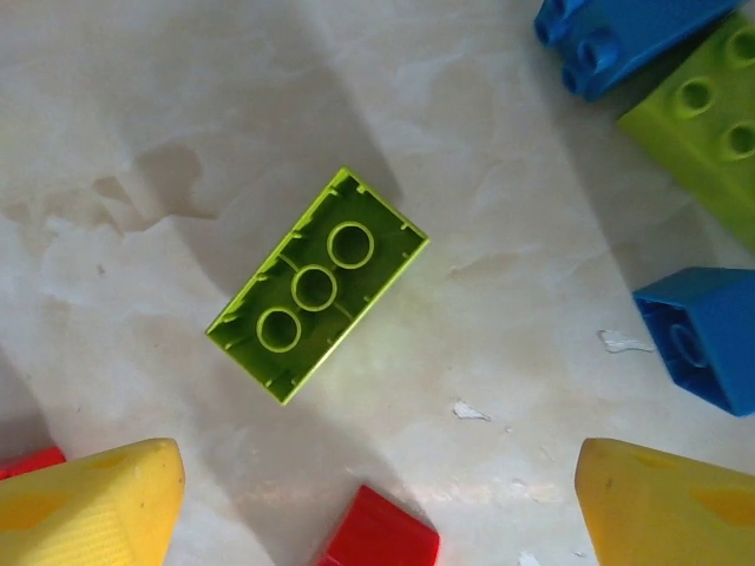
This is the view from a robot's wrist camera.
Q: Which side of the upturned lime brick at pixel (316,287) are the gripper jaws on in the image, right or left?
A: right
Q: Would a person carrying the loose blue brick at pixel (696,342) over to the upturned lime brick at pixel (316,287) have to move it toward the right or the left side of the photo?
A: left
